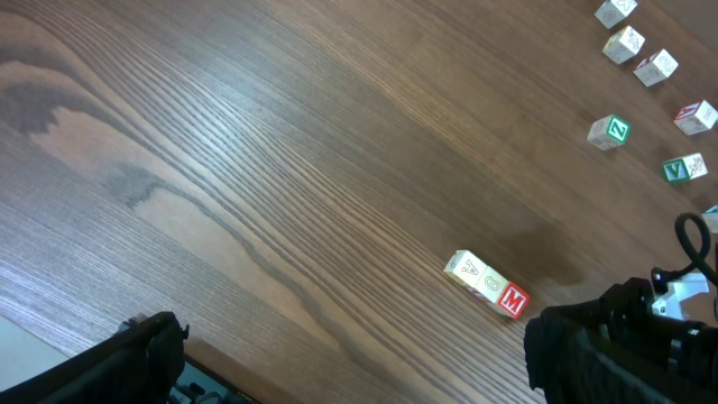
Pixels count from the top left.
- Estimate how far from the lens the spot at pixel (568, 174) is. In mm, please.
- 468 millimetres.
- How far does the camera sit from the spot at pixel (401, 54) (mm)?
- 448 millimetres.
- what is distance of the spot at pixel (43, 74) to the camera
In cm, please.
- 37.1 centimetres.
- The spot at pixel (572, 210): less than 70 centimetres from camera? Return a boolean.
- True
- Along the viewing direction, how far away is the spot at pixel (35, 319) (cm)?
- 34.1 centimetres.
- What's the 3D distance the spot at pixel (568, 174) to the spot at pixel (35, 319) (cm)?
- 60.8 centimetres.
